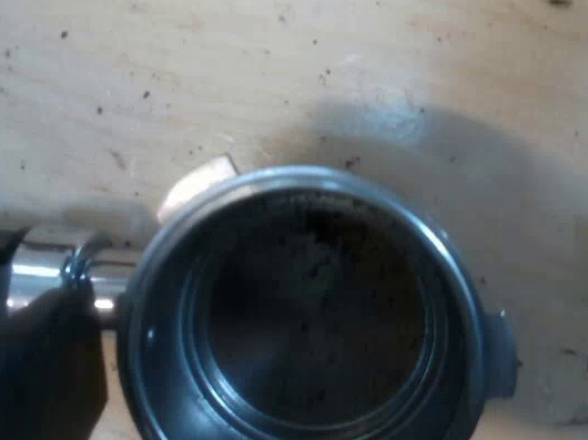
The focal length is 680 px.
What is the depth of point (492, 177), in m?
0.14
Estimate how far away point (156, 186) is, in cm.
15.0
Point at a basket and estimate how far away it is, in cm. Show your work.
Pixel: (303, 180)
Endpoints: (120, 303), (482, 303)
Span in the image = 482 - 120 = 362 px
True span ~ 5.6 cm
Depth = focal length * true span / span in the image = 680 * 5.6 / 362 = 10.5 cm
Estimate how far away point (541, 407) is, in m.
0.14
